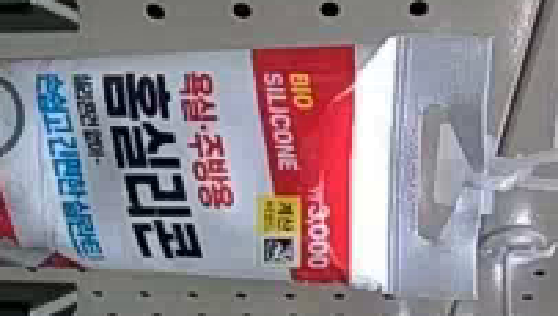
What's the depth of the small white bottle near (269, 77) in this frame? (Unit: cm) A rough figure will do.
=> Not visible
Is a tube in the frame?
=> Yes
what depth is the spot at pixel (386, 248) at
(Unit: cm) A rough figure will do.
=> 12
